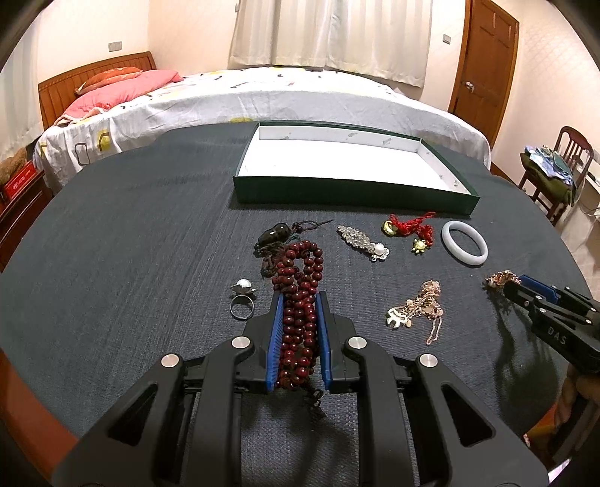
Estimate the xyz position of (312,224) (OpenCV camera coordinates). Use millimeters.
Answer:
(12, -17, 235)

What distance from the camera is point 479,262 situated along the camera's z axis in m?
0.201

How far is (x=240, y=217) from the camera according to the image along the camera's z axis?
0.236m

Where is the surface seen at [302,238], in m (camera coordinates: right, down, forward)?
(0.002, -0.004, 0.219)

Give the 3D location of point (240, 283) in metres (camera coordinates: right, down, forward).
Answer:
(-0.044, 0.030, 0.164)

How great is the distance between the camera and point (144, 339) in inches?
5.30

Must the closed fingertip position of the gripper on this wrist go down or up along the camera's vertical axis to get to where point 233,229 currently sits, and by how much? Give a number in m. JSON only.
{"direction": "up", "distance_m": 0.047}

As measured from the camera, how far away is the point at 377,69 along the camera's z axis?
4.636 feet

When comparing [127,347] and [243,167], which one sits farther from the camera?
[243,167]

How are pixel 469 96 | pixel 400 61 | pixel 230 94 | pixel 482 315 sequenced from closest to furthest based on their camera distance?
1. pixel 482 315
2. pixel 230 94
3. pixel 400 61
4. pixel 469 96

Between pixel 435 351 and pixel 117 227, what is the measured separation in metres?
0.349

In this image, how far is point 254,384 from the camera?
2.48 inches

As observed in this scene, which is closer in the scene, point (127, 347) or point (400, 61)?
point (127, 347)

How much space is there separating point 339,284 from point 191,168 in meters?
0.274

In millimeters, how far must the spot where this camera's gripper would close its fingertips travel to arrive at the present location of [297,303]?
17

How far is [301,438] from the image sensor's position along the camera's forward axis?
0.333ft

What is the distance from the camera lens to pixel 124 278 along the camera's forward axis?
0.557ft

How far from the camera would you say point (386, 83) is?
5.046 feet

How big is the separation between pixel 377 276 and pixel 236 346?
149mm

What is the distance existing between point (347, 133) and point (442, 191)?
220mm

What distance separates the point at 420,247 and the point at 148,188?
35.2 centimetres

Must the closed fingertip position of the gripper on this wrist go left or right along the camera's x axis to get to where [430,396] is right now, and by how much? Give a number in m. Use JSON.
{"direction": "right", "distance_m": 0.038}

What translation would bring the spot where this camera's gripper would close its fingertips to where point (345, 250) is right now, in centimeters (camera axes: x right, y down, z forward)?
(4.2, -2.7, 8.2)

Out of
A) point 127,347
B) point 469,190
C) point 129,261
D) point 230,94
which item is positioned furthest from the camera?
point 230,94

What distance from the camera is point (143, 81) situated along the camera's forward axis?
87.2 centimetres

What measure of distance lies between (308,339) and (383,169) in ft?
1.020

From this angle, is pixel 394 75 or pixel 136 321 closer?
pixel 136 321
